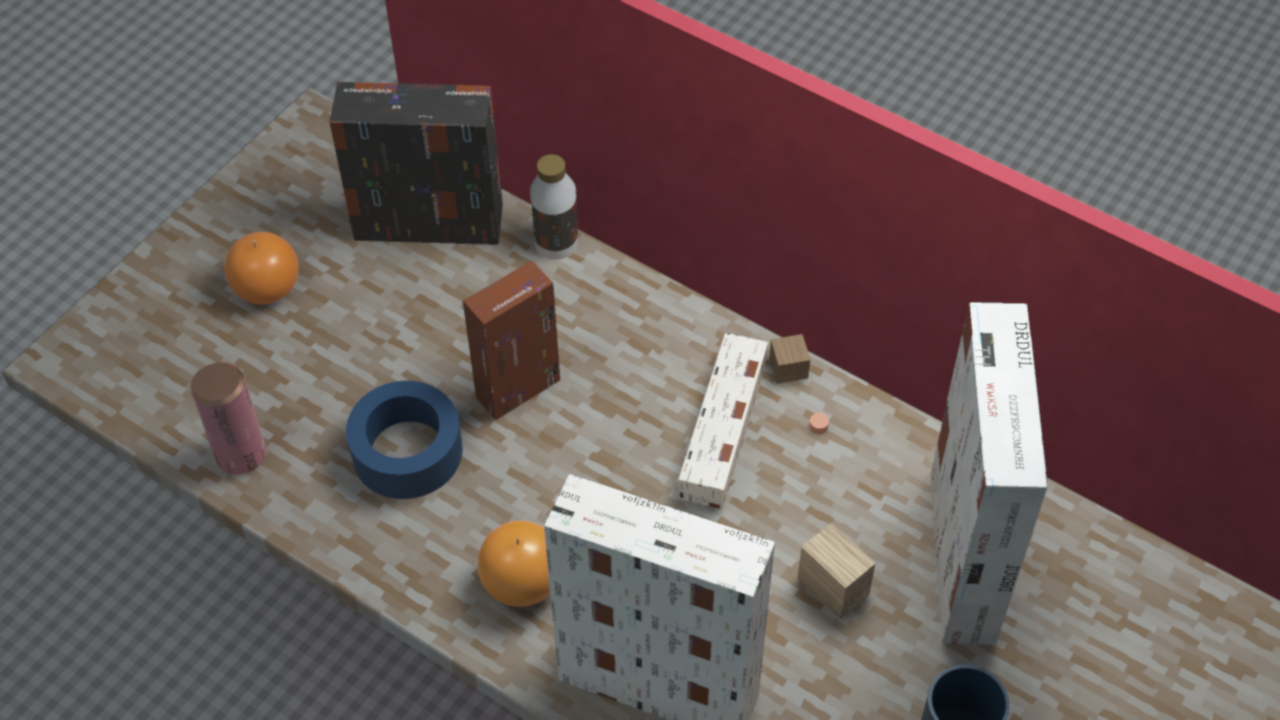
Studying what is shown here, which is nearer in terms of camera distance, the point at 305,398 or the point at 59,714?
the point at 305,398

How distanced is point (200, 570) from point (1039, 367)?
125.3 centimetres

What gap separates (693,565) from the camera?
4.968 feet

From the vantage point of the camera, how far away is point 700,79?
2.049 m

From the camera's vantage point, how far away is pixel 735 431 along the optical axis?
1.894 metres

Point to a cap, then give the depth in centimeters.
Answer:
(819, 423), 193.2 centimeters

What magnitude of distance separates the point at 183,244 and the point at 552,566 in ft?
2.426

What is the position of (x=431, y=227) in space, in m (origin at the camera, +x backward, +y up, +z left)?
(-2.069, 0.149, 0.234)

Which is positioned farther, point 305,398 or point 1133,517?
point 1133,517

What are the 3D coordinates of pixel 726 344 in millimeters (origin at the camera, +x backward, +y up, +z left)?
(-1959, 16, -92)

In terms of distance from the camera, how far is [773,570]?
184.3 centimetres

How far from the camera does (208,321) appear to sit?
2.030 m

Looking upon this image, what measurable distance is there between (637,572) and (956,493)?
0.354 meters

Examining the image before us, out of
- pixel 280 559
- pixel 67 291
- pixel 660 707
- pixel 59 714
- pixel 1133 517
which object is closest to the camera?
pixel 660 707

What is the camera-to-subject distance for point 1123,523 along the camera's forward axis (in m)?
1.872

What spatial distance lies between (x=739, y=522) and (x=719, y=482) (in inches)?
1.98

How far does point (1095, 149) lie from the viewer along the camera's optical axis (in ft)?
10.136

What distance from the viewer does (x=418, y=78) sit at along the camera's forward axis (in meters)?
2.391
